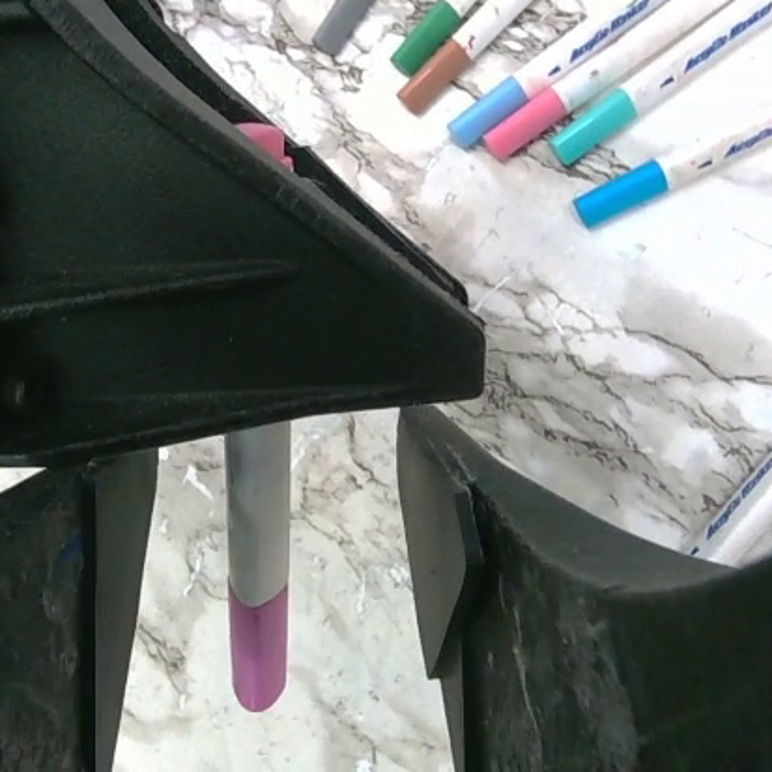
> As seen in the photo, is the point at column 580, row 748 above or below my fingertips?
Below
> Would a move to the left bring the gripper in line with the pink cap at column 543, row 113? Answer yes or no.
No
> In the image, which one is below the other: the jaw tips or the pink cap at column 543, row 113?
The jaw tips
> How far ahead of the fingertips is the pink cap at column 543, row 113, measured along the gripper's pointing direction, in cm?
15.2 centimeters
